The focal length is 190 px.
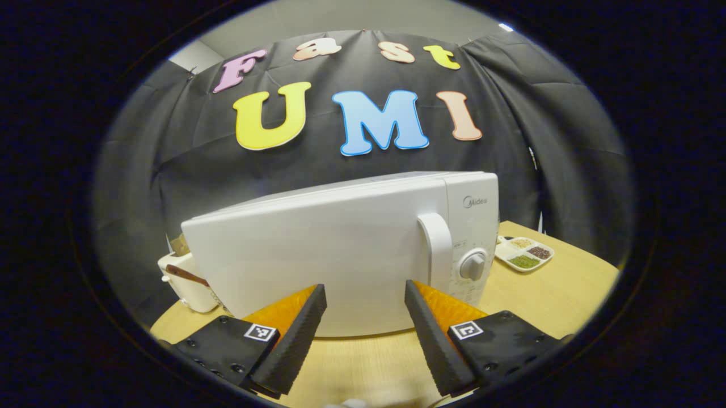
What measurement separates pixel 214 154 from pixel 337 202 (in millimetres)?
705

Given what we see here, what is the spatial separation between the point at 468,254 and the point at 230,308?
37.5cm

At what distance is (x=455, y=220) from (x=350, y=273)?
134 mm

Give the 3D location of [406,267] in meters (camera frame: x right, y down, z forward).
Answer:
(0.049, 0.078, 0.190)

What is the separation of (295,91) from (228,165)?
1.448 feet

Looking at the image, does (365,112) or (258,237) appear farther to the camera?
(365,112)

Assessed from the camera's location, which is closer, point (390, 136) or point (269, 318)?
point (269, 318)

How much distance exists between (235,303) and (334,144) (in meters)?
0.617

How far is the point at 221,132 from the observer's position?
0.520 meters

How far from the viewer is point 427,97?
2.143ft

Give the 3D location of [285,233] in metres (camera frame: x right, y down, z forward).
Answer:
(-0.080, 0.032, 0.172)

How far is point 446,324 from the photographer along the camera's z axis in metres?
0.074

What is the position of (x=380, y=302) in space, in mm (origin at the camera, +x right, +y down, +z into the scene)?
(22, 141, 201)

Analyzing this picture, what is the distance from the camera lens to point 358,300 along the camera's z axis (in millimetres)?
198

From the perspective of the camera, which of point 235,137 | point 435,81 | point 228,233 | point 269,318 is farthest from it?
point 435,81

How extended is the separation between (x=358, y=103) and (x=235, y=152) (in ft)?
1.751

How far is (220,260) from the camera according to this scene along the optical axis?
0.173 meters

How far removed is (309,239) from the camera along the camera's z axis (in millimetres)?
175

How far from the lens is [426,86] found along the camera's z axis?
0.653 meters

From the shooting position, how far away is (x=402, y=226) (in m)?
0.179

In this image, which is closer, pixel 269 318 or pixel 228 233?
pixel 269 318

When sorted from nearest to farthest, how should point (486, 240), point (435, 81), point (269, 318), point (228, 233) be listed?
point (269, 318), point (228, 233), point (486, 240), point (435, 81)

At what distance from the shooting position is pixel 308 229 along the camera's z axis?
17.3 cm
